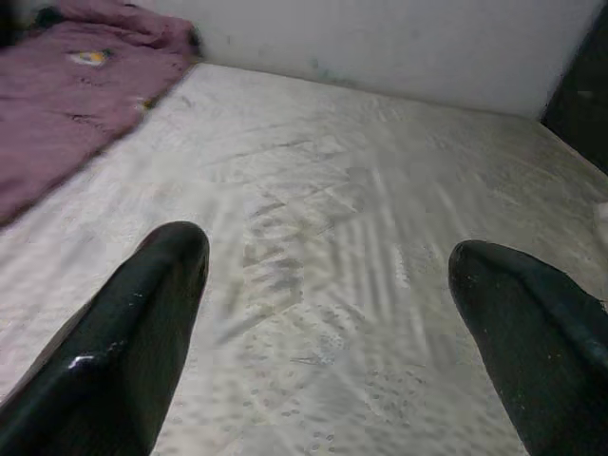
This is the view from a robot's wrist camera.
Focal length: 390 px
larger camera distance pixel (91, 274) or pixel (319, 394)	pixel (91, 274)
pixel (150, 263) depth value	7.5 centimetres
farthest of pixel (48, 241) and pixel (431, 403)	pixel (48, 241)
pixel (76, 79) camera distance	94.0 centimetres
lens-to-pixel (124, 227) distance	59.1 centimetres
